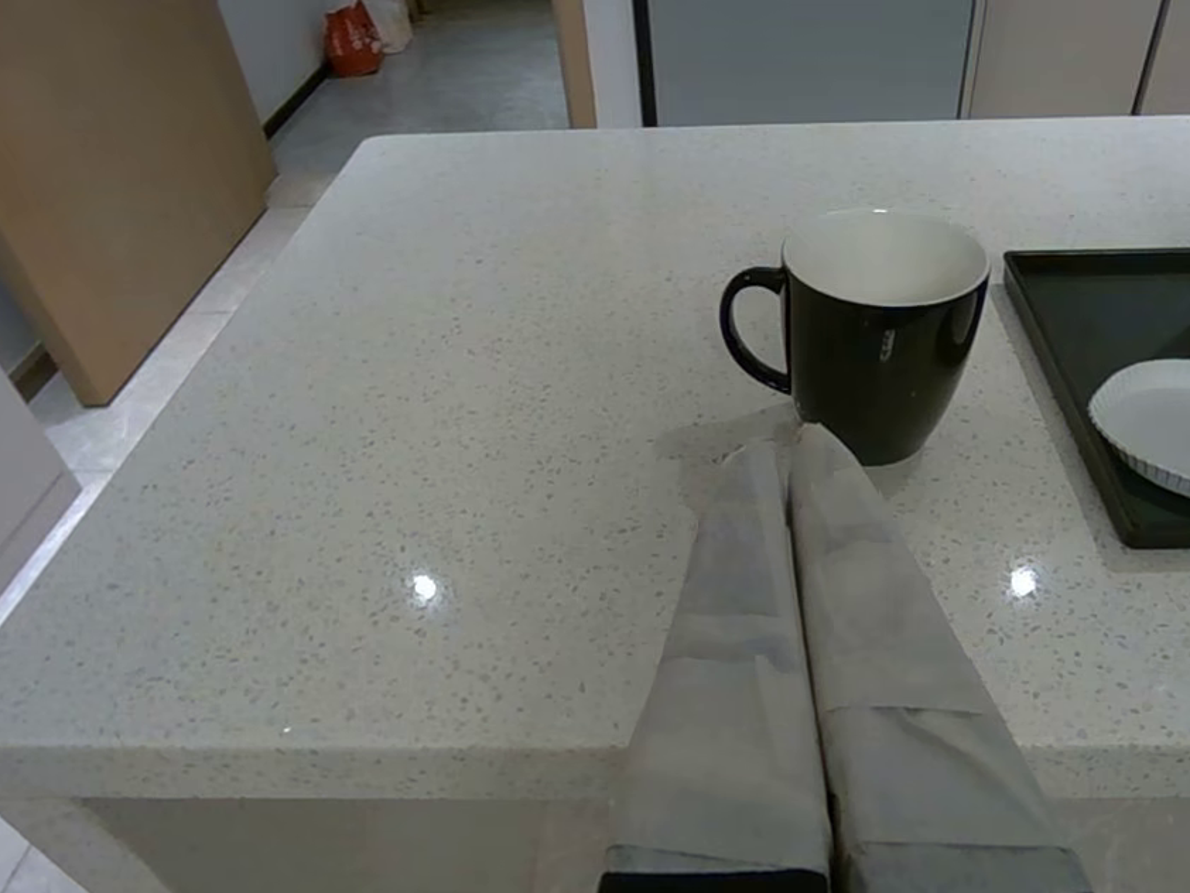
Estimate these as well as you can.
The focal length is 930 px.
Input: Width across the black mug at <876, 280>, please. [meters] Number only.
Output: 0.098
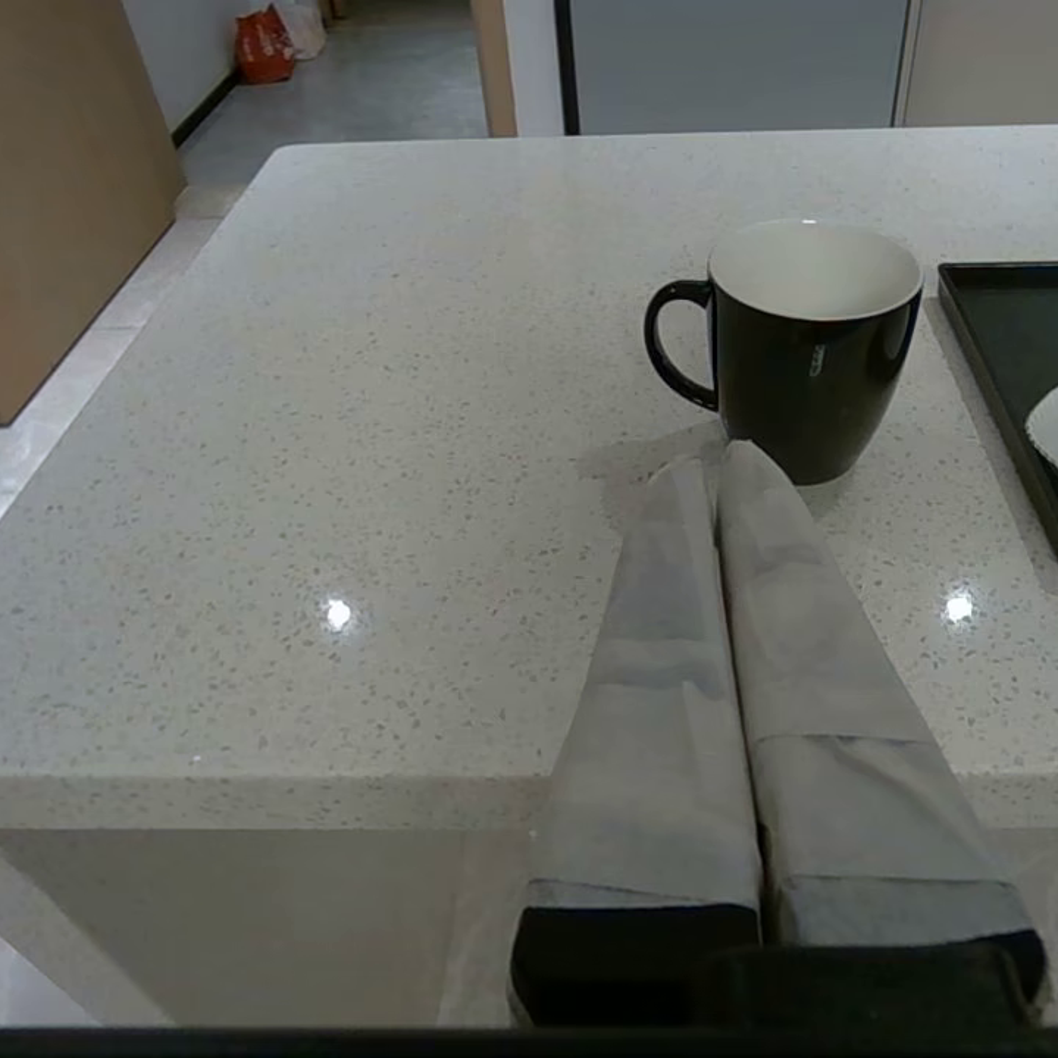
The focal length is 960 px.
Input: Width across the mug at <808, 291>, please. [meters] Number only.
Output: 0.098
